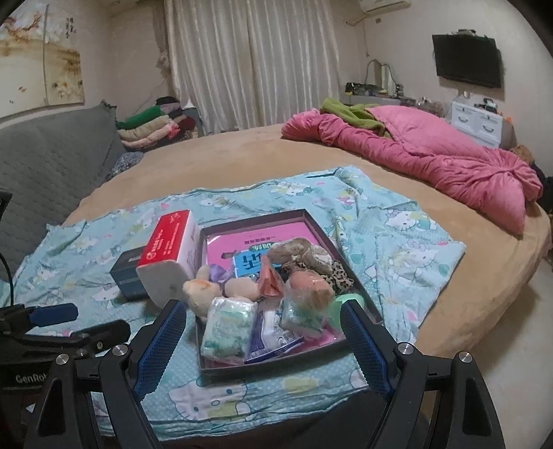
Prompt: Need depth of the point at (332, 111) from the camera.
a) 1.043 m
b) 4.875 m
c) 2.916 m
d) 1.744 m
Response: a) 1.043 m

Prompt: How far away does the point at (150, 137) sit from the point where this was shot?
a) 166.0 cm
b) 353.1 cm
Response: a) 166.0 cm

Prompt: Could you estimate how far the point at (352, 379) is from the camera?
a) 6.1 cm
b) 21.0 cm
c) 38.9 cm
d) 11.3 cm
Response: b) 21.0 cm

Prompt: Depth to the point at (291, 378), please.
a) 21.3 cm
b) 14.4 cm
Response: a) 21.3 cm

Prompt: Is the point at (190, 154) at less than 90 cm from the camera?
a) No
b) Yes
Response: a) No

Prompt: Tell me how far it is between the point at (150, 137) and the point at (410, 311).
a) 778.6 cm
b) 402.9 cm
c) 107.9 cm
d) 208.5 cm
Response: d) 208.5 cm

